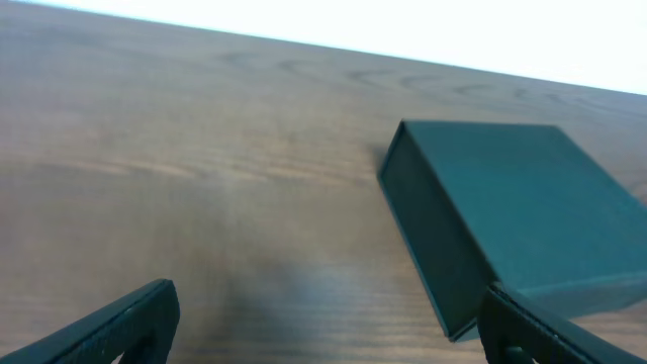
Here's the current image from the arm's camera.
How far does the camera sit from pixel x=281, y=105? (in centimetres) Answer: About 43.8 cm.
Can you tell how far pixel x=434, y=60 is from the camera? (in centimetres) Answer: About 65.6 cm.
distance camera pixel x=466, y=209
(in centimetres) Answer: About 24.9 cm.
